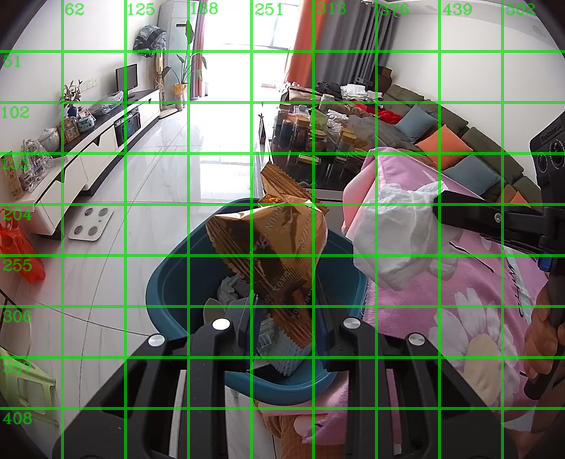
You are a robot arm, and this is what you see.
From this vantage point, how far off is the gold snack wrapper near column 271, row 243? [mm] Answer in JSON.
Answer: {"value_mm": 100}
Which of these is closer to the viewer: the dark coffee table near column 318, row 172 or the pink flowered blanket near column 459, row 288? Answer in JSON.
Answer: {"value": "pink flowered blanket"}
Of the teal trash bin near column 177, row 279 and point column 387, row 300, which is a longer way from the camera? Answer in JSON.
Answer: {"value": "teal trash bin near column 177, row 279"}
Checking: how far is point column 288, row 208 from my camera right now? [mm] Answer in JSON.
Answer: {"value_mm": 108}
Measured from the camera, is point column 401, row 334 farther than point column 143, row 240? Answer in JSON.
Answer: {"value": false}
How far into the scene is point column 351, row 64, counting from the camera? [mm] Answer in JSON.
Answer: {"value_mm": 2619}
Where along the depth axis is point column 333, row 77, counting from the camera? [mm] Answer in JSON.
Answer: {"value_mm": 2815}
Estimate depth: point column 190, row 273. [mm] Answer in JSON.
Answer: {"value_mm": 234}
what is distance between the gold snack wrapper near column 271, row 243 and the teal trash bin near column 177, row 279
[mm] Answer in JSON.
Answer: {"value_mm": 165}
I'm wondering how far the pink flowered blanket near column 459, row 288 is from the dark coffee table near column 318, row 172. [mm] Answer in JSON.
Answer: {"value_mm": 821}
